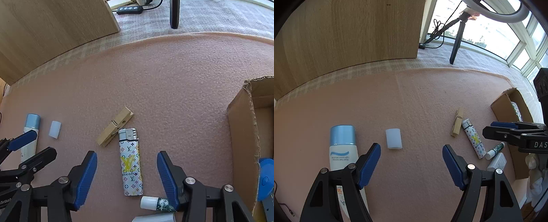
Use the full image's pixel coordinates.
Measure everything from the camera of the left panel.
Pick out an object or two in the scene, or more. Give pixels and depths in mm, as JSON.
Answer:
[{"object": "pink mat", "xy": [170, 89], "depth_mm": 174}, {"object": "clothespin", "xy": [115, 129], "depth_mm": 168}, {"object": "lighter", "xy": [130, 162], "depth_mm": 147}]

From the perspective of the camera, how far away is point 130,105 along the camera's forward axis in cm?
18.4

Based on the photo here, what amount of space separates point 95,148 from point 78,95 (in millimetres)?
100

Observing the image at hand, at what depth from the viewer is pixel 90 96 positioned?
212mm

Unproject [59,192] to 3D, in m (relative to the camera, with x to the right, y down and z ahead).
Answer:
(-0.042, 0.045, 0.056)

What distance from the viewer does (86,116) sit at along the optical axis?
0.659 ft

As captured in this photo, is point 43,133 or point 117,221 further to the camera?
point 43,133

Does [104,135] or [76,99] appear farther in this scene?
[76,99]

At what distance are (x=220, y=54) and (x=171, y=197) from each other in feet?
0.656

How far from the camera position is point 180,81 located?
173 millimetres

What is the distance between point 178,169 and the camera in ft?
0.283

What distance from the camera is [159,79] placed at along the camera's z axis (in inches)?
7.22

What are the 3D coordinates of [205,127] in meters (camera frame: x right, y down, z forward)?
(0.081, 0.018, 0.145)

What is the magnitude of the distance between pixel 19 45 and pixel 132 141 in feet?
1.335

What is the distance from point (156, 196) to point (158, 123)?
88 mm

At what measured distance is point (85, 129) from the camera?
19.3cm

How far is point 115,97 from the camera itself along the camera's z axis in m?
0.196

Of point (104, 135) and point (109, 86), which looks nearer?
point (104, 135)
